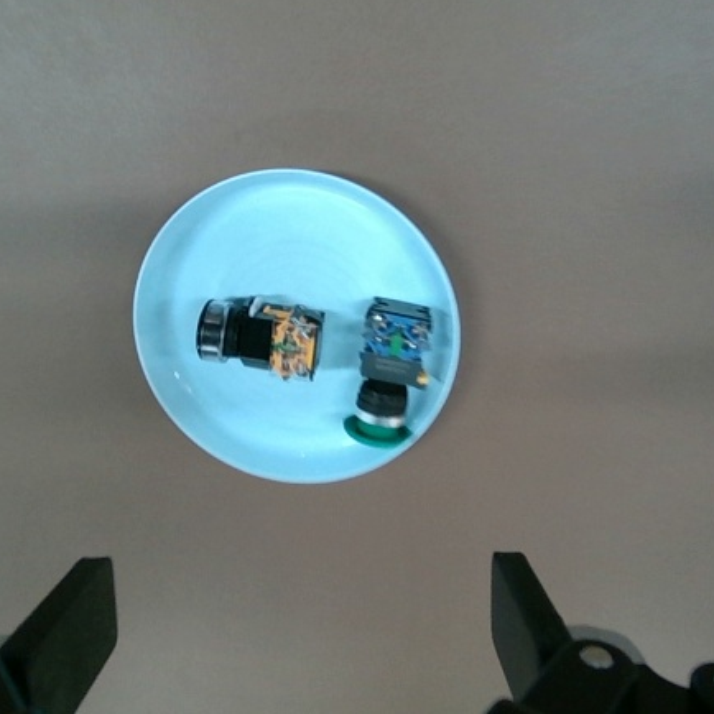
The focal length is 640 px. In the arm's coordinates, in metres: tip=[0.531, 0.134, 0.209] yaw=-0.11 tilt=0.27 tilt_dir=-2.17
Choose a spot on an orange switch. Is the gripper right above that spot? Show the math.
Orange switch: at (259, 338)
Spot straight below the gripper: (372, 330)
Offset right in the image ≈ -0.062 m
Offset up in the image ≈ -0.005 m
Image right, in the arm's axes = (cos(yaw), sin(yaw)) = (cos(-0.11), sin(-0.11)) = (0.994, -0.110)
Image up, in the arm's axes = (-sin(yaw), cos(yaw)) = (0.110, 0.994)
Move = offset right * image right + offset up * image up = -0.062 * (0.994, -0.110) + (-0.005) * (0.110, 0.994) = (-0.062, 0.002) m
Target = tip + move = (0.531, 0.134) + (-0.062, 0.002) = (0.469, 0.136) m
Distance to move = sqrt((-0.062)^2 + 0.002^2) = 0.062 m
Lined up (within 0.02 m)? 0.062 >= 0.02, so no
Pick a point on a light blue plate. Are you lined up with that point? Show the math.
Light blue plate: at (293, 221)
Spot straight below the gripper: (372, 330)
Offset right in the image ≈ -0.046 m
Offset up in the image ≈ 0.053 m
Image right, in the arm's axes = (cos(yaw), sin(yaw)) = (cos(-0.11), sin(-0.11)) = (0.994, -0.110)
Image up, in the arm's axes = (-sin(yaw), cos(yaw)) = (0.110, 0.994)
Move = offset right * image right + offset up * image up = -0.046 * (0.994, -0.110) + 0.053 * (0.110, 0.994) = (-0.040, 0.058) m
Target = tip + move = (0.531, 0.134) + (-0.040, 0.058) = (0.491, 0.192) m
Distance to move = sqrt((-0.040)^2 + 0.058^2) = 0.070 m
Lined up (within 0.02 m)? 0.070 >= 0.02, so no
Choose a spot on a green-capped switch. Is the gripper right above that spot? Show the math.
Green-capped switch: at (390, 369)
Spot straight below the gripper: (372, 330)
Offset right in the image ≈ 0.009 m
Offset up in the image ≈ -0.021 m
Image right, in the arm's axes = (cos(yaw), sin(yaw)) = (cos(-0.11), sin(-0.11)) = (0.994, -0.110)
Image up, in the arm's axes = (-sin(yaw), cos(yaw)) = (0.110, 0.994)
Move = offset right * image right + offset up * image up = 0.009 * (0.994, -0.110) + (-0.021) * (0.110, 0.994) = (0.007, -0.022) m
Target = tip + move = (0.531, 0.134) + (0.007, -0.022) = (0.538, 0.112) m
Distance to move = sqrt(0.007^2 + (-0.022)^2) = 0.023 m
Lined up (within 0.02 m)? 0.023 >= 0.02, so no
